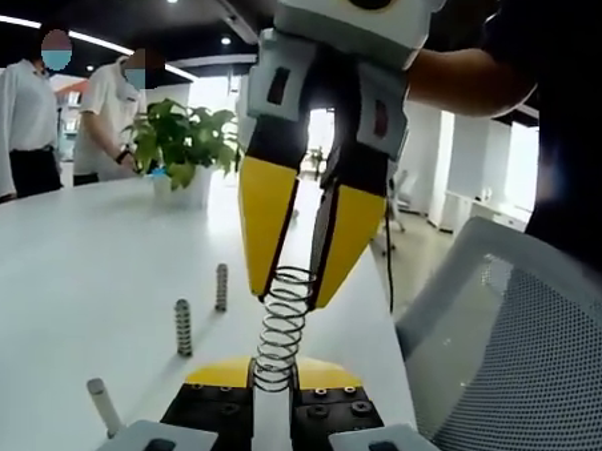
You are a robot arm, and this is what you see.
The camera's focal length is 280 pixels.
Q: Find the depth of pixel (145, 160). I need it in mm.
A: 747 millimetres
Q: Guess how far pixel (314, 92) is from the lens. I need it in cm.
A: 13.7 centimetres
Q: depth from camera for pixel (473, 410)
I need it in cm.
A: 16.4 centimetres
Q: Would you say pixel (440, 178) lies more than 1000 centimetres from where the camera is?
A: no
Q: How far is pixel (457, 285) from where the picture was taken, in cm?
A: 28.1 centimetres
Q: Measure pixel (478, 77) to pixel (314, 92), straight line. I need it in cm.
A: 24.1 centimetres
